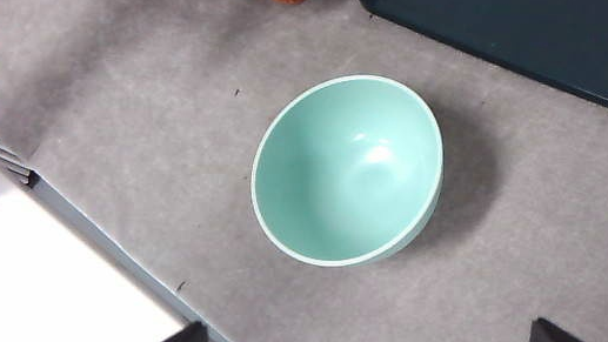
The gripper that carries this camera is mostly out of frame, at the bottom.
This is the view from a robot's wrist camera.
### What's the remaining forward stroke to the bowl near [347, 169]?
Around 24.6 cm forward.

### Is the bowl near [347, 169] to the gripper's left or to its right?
Left.

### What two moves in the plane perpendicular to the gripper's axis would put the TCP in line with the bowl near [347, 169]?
Shift 1.5 cm left and 3.4 cm down.

